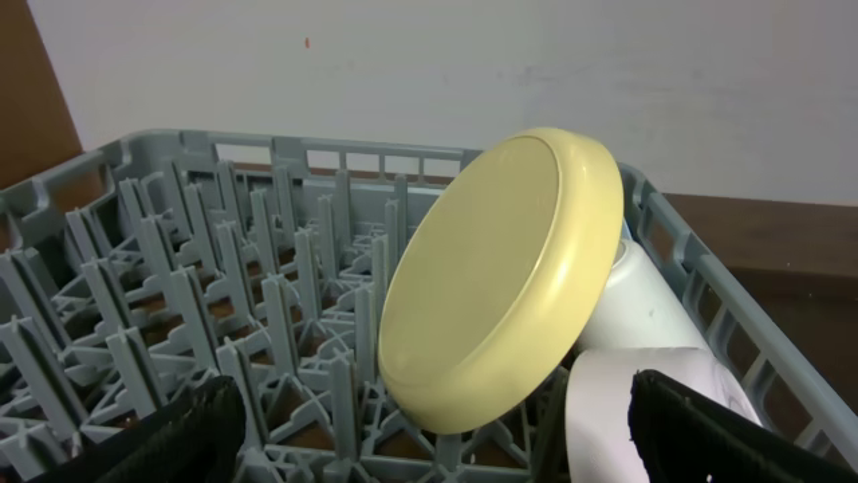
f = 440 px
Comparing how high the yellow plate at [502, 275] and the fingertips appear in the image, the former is higher.
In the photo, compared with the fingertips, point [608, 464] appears lower.
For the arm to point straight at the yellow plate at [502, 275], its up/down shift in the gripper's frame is 26 mm down.
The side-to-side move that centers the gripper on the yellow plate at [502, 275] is 32 mm right.
